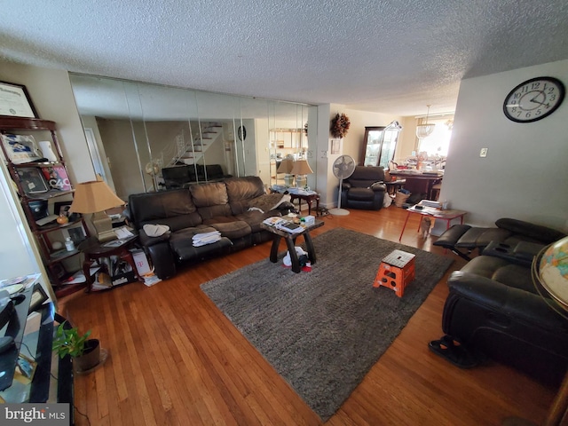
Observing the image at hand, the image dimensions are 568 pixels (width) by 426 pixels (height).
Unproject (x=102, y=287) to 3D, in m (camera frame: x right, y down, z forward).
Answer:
(-1.86, 0.76, 2.21)

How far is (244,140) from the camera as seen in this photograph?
15.8ft

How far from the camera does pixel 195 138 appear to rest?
4062 mm

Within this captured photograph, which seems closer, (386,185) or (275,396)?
(275,396)

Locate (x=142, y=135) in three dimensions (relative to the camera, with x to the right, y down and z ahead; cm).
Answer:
(-204, -112, 311)

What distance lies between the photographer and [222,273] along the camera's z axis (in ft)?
8.23

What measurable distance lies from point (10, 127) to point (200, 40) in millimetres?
1761

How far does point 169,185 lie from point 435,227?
175 inches

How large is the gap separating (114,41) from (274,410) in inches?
106

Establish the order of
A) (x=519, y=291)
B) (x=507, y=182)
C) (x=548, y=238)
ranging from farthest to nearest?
(x=507, y=182)
(x=548, y=238)
(x=519, y=291)

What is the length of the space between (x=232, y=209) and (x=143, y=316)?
1.87 metres

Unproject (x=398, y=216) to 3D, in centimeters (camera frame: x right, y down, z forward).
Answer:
(233, 6, 437)

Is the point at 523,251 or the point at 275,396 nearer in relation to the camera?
the point at 275,396

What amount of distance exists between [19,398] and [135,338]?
769 mm

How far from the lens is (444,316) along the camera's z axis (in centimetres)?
153

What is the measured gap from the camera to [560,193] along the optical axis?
2387 mm

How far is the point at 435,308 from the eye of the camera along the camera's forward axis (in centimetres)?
191

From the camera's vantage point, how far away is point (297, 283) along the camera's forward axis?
2275 millimetres

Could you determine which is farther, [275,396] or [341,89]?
[341,89]

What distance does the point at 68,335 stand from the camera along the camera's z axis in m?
1.29

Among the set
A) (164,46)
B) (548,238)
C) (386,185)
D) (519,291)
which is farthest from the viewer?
(386,185)

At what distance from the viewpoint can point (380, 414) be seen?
1.17 meters

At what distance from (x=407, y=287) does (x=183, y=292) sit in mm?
2273
